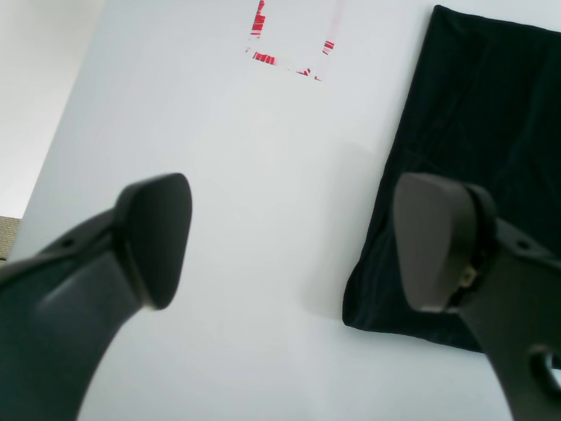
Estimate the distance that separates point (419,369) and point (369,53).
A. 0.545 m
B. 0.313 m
B.
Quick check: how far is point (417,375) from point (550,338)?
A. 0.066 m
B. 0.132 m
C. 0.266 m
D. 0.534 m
C.
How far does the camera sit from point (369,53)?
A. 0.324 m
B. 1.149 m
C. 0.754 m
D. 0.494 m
A.
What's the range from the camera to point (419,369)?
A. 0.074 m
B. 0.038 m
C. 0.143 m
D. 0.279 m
D.
